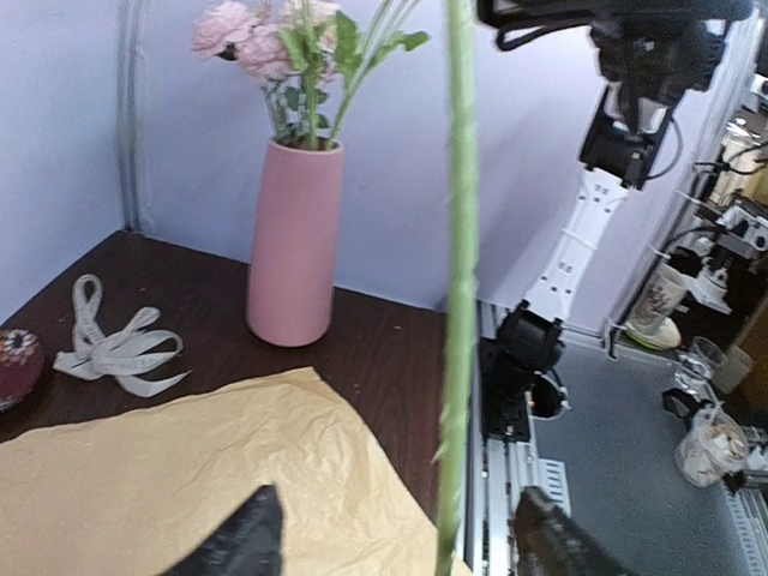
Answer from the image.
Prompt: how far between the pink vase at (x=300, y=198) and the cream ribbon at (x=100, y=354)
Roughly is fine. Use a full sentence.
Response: The cream ribbon at (x=100, y=354) lies at a distance from the pink vase at (x=300, y=198) of about 323 mm.

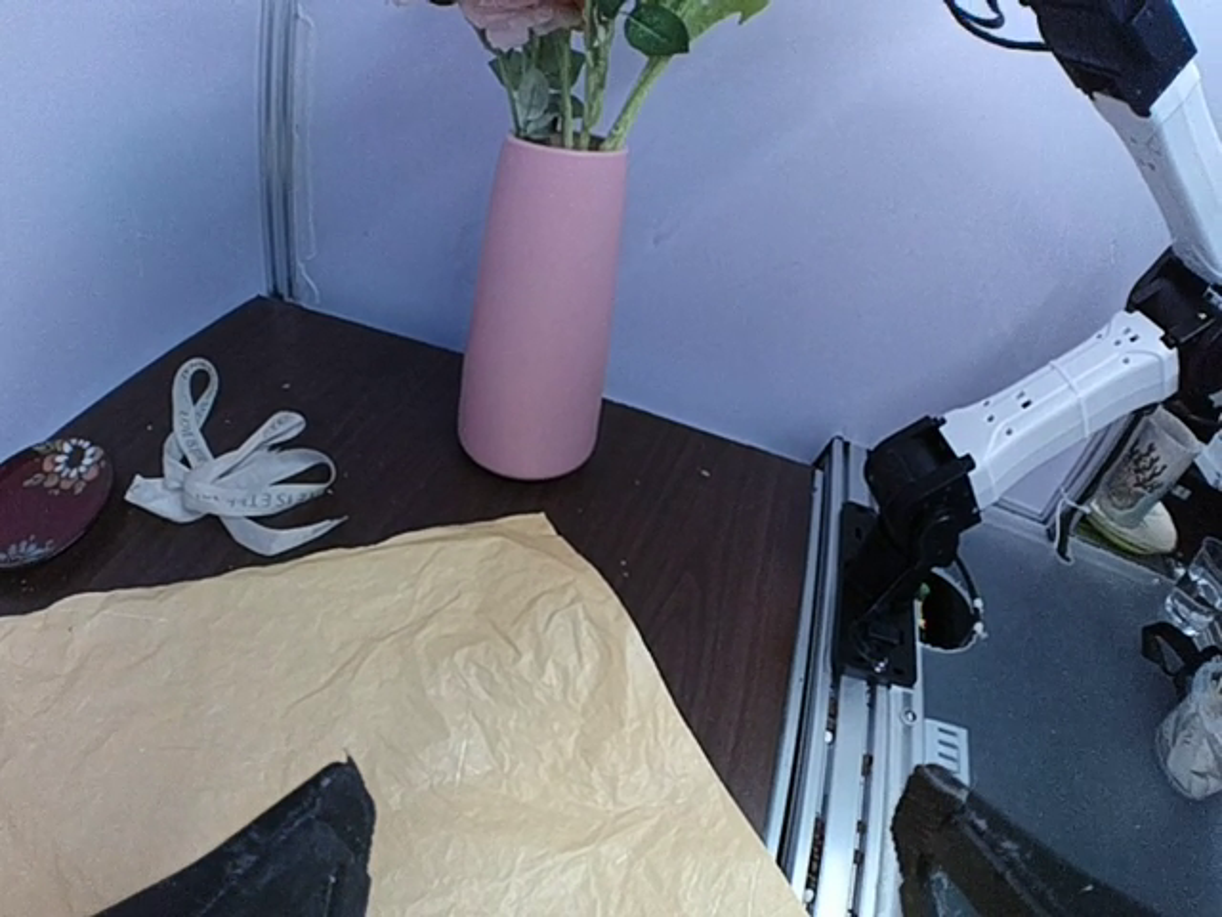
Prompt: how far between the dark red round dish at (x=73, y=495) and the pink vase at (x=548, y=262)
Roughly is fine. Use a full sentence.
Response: The pink vase at (x=548, y=262) lies at a distance from the dark red round dish at (x=73, y=495) of about 444 mm.

